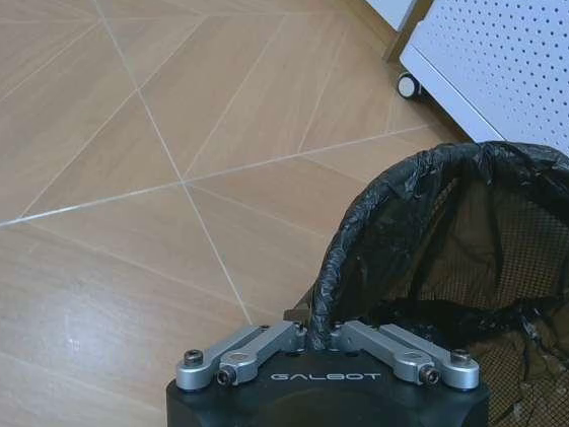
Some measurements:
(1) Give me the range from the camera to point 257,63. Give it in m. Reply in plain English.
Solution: Along the camera's viewing axis, point 257,63 is 0.789 metres out.
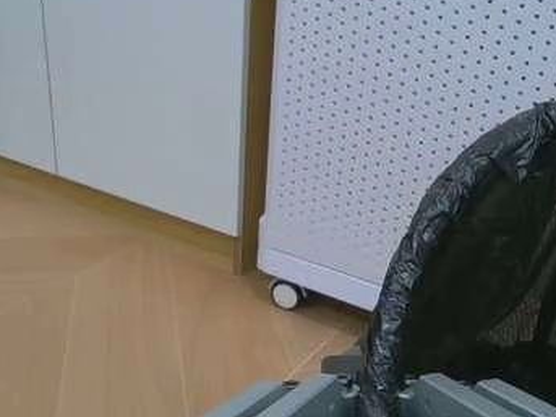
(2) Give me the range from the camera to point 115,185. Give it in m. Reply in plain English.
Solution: Along the camera's viewing axis, point 115,185 is 1.104 metres out.
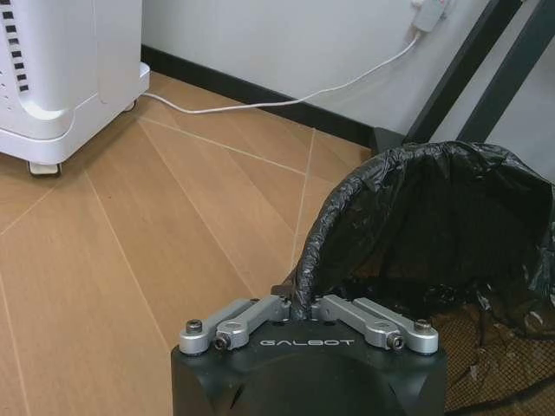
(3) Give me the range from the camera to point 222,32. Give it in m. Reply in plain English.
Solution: Along the camera's viewing axis, point 222,32 is 0.833 metres out.
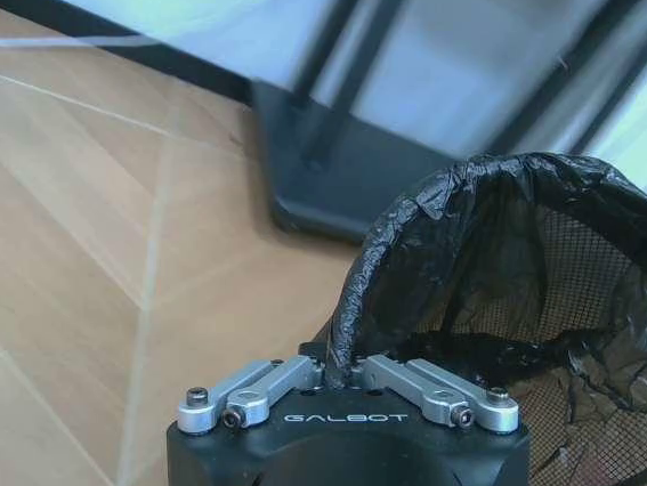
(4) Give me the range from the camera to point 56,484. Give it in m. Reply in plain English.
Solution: Along the camera's viewing axis, point 56,484 is 0.354 metres out.
